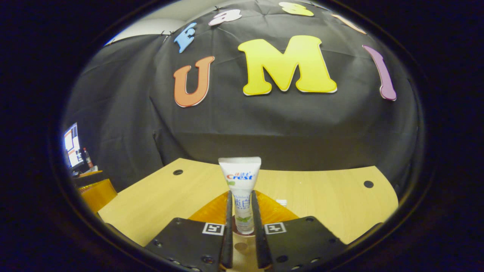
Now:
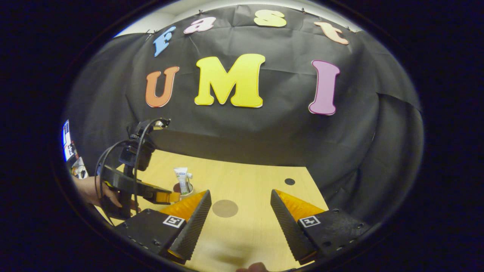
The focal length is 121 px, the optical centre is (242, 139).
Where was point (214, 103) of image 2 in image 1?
[273, 91]
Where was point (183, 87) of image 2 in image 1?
[224, 77]
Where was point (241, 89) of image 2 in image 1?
[306, 71]
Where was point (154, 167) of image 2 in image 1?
[188, 184]
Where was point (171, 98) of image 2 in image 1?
[208, 93]
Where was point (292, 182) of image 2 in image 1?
[371, 184]
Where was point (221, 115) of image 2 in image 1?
[284, 106]
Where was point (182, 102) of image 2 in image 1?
[225, 96]
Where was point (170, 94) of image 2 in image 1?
[207, 88]
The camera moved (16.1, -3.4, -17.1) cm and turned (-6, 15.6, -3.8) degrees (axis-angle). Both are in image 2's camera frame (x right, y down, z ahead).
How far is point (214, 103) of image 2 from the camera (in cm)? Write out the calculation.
In image 1: (273, 91)
Lens distortion: too large to triangulate
Depth by eye ≈ 56.0 cm
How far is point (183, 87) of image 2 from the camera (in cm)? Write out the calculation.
In image 1: (224, 77)
Lens distortion: too large to triangulate
Depth by eye ≈ 54.6 cm
